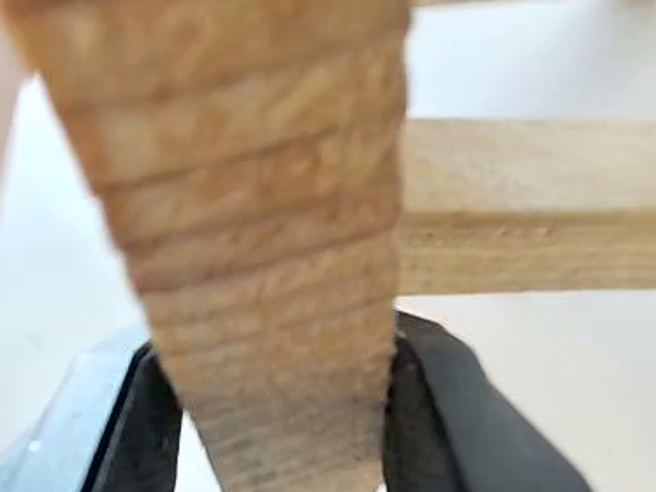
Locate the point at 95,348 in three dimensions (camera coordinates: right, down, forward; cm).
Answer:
(-3.4, 1.5, 7.4)

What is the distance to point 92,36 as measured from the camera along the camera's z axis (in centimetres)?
4.7

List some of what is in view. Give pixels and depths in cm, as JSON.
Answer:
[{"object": "crossbar", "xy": [591, 201], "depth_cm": 8.3}]

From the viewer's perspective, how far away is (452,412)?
63 mm

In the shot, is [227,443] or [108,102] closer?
[108,102]

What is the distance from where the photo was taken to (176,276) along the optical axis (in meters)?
0.060

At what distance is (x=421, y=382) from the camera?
6.9 cm

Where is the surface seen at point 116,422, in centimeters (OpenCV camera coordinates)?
(-2.6, 2.2, 6.3)

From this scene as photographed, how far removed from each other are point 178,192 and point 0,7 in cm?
2.2

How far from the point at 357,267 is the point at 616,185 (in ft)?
0.155

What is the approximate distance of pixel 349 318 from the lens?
0.224 feet

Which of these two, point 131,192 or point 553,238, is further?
point 553,238

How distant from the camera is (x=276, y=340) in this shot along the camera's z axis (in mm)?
67

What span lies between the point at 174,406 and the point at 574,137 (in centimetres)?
8.1

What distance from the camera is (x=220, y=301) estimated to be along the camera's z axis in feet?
0.205

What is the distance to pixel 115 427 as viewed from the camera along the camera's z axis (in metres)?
0.062

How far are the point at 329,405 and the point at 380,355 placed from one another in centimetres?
1.1
